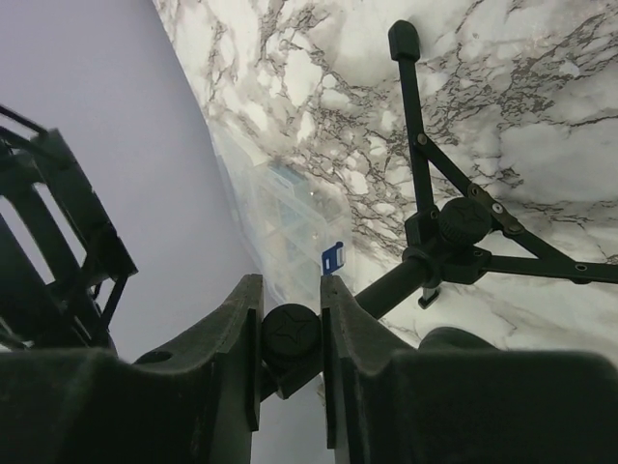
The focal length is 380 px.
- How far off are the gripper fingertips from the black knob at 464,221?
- 83 millimeters
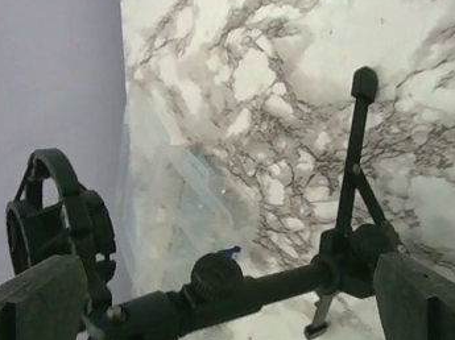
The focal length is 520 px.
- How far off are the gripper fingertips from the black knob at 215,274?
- 72 millimeters
